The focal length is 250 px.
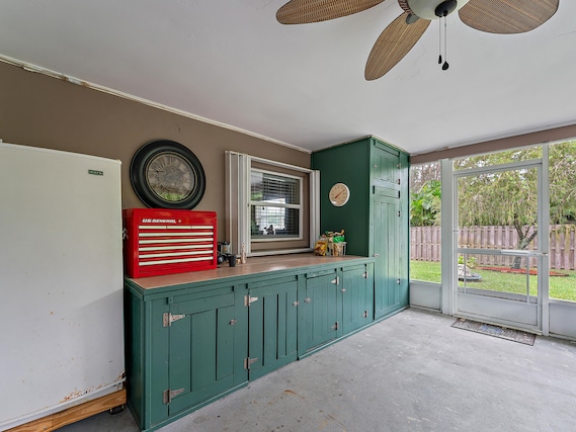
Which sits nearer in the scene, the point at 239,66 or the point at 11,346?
the point at 11,346

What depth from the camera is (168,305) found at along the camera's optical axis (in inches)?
67.1

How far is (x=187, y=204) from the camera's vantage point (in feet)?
8.62

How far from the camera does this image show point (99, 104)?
2.12 m

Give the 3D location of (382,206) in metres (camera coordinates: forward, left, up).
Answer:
(3.81, -1.40, 0.14)

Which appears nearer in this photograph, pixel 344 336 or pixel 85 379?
pixel 85 379

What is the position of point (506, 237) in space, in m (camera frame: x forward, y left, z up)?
(3.67, -3.08, -0.30)

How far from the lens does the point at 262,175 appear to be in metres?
3.49

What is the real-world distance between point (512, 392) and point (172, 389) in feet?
9.03

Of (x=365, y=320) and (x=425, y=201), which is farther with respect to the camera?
(x=425, y=201)

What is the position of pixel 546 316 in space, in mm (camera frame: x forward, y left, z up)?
(3337, -3273, -1276)

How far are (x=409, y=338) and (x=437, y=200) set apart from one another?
2327 millimetres

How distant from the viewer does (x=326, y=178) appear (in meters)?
4.07

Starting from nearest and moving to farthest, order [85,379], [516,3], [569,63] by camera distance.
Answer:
[516,3]
[85,379]
[569,63]

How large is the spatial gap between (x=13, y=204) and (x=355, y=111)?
293 centimetres

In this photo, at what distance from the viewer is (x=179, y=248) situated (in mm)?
2131

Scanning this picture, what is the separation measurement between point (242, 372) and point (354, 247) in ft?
7.43

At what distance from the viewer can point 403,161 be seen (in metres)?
4.29

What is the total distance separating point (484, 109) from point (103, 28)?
11.4ft

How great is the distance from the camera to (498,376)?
7.90 feet

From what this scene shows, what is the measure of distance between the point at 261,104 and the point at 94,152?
1.59m

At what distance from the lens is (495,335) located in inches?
132

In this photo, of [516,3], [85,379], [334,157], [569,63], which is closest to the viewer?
[516,3]
